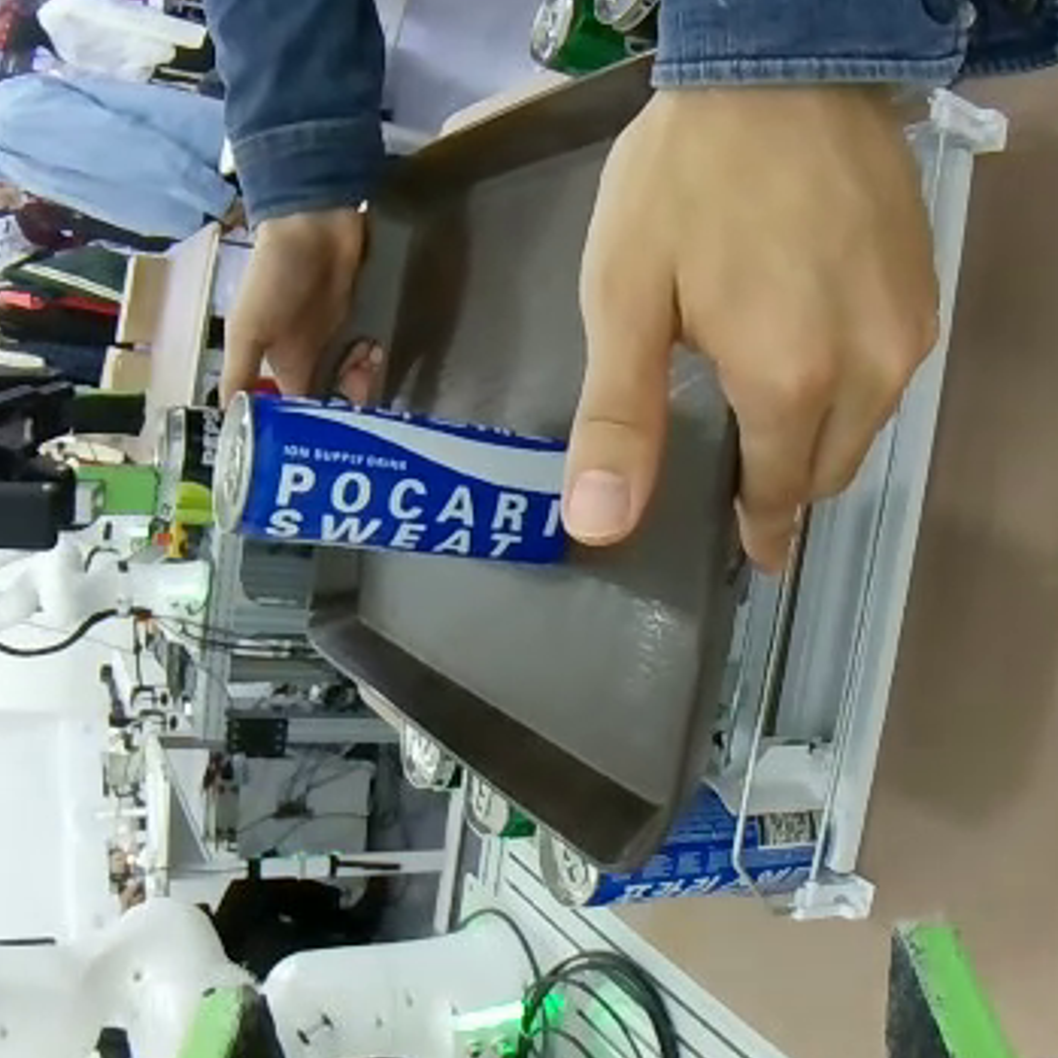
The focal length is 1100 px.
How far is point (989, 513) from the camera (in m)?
0.459
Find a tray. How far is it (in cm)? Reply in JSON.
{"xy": [571, 677], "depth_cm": 45.0}
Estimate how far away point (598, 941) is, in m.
0.983
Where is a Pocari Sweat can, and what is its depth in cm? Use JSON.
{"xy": [334, 471], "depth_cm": 36.6}
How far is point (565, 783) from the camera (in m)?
0.431
